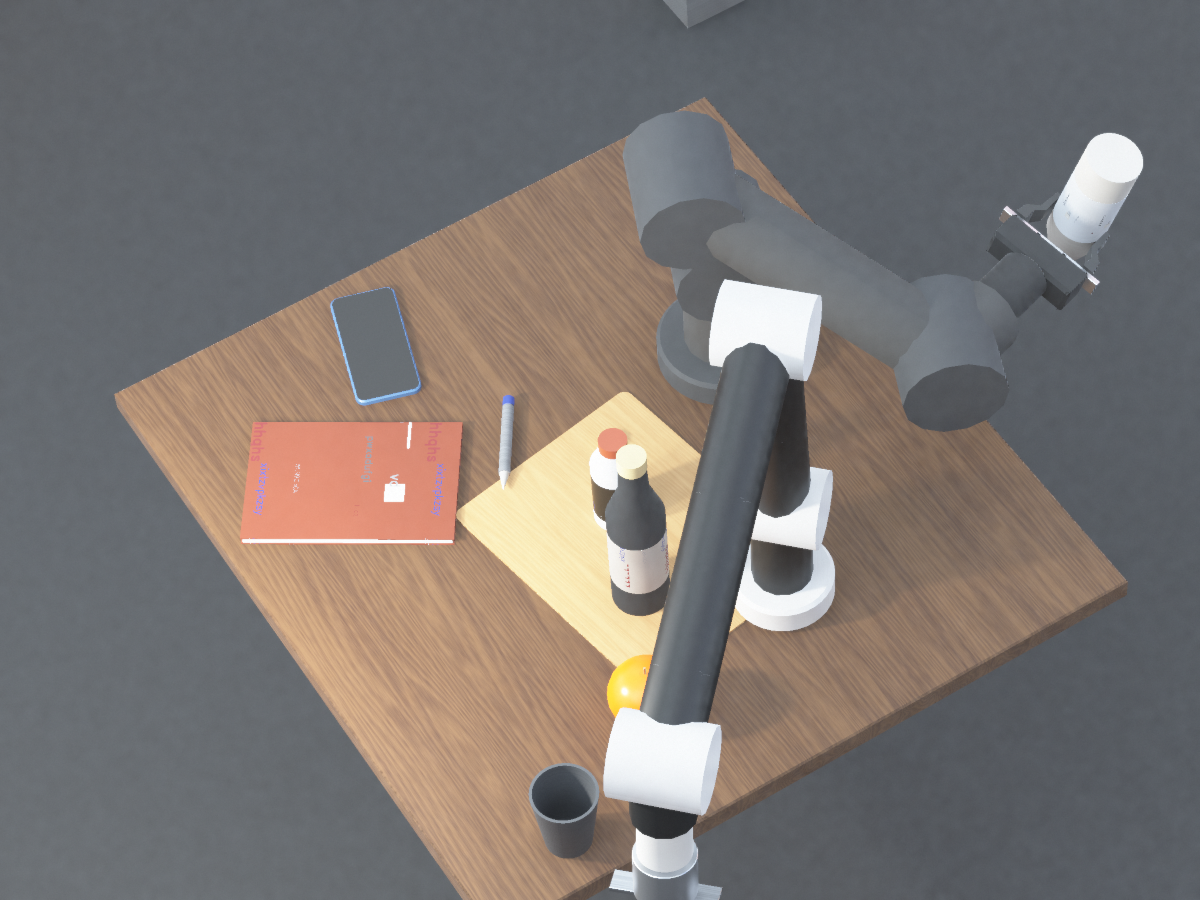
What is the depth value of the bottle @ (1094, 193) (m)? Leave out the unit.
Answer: 4.14
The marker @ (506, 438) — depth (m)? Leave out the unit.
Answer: 4.25
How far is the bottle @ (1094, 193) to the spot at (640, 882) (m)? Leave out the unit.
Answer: 0.92
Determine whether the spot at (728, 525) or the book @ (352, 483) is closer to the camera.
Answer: spot at (728, 525)
